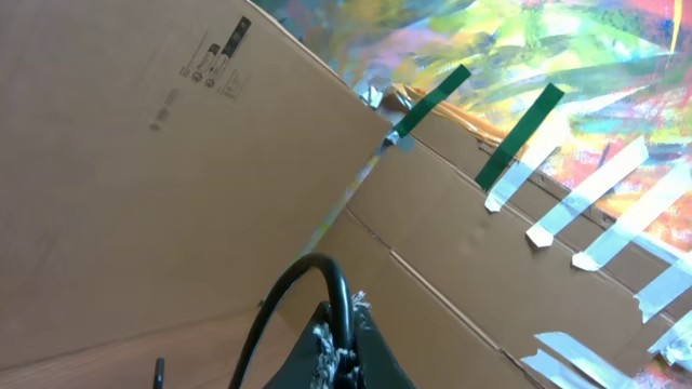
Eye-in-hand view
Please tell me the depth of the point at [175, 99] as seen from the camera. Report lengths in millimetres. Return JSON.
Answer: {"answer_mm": 540}
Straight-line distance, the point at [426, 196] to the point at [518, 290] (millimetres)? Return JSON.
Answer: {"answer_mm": 337}
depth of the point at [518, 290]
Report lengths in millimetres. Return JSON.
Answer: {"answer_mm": 859}
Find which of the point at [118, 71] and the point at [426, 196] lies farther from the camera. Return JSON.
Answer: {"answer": "point at [426, 196]"}
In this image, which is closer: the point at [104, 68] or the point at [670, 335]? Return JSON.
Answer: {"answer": "point at [104, 68]"}
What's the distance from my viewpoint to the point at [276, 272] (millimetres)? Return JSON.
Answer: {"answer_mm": 1132}
